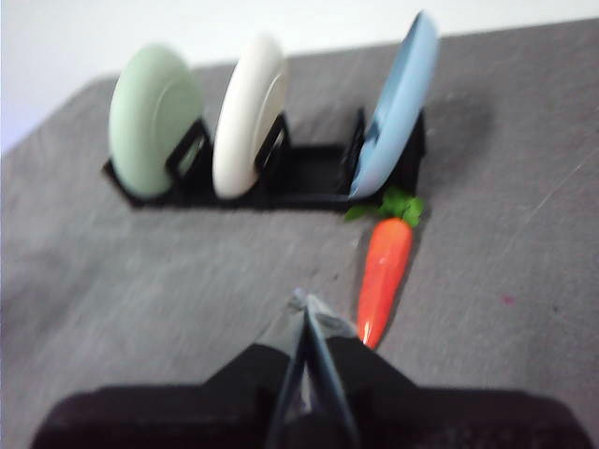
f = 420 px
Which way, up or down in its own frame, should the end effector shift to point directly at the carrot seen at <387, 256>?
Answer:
Down
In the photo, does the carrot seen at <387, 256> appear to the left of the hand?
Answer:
Nope
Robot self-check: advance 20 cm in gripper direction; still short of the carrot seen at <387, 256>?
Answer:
Yep
